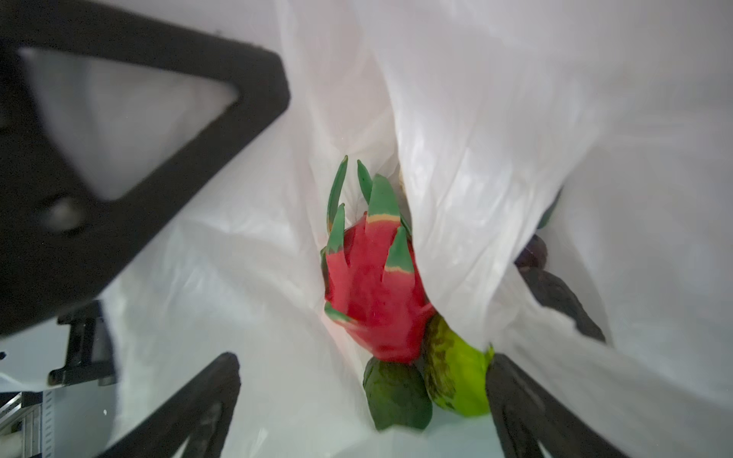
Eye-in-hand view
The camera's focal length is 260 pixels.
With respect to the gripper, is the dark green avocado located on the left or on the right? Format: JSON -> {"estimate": "right"}
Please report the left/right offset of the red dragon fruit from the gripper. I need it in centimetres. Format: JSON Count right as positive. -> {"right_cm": 0.6}
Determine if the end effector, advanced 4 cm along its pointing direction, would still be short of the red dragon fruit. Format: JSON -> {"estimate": true}
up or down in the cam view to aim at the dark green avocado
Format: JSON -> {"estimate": "down"}
